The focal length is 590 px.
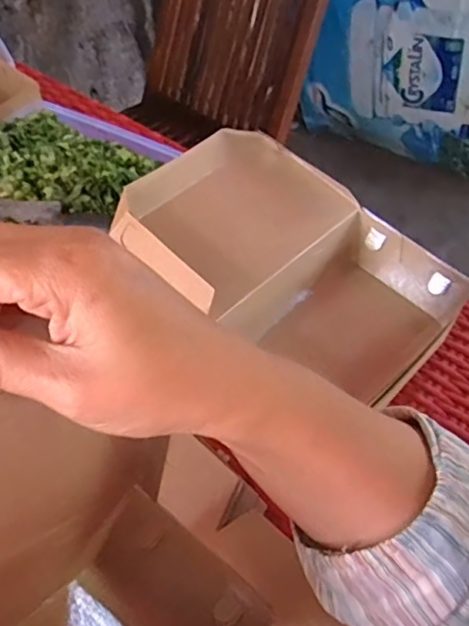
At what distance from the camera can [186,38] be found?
1.282 meters

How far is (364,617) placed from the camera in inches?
11.74

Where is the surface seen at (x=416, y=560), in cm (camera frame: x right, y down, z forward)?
(8.5, 11.5, 27.7)

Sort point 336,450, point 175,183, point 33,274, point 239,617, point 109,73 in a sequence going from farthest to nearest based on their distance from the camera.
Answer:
point 109,73 > point 175,183 > point 239,617 > point 336,450 > point 33,274

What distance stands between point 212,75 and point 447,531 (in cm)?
118.4

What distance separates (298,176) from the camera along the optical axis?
0.501 metres

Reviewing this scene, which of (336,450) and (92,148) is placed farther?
(92,148)

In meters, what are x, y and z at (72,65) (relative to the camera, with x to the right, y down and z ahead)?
(-0.414, -0.633, 1.512)

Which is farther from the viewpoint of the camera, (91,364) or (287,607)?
(287,607)

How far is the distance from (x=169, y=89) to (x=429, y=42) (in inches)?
27.42

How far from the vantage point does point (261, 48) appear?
1.185 m

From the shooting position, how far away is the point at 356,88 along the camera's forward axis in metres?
1.722

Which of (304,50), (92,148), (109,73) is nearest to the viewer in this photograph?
(92,148)

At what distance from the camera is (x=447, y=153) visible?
1750 mm

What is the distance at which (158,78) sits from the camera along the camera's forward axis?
4.454 ft

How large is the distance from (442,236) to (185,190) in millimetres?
1331

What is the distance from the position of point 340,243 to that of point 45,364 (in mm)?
334

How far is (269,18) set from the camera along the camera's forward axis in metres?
1.150

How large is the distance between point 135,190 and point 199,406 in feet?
0.935

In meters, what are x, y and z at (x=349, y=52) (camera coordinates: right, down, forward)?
(0.319, -0.722, 1.635)

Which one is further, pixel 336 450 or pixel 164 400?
pixel 336 450

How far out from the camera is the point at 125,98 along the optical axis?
1.707 meters

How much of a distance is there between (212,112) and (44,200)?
0.839 meters
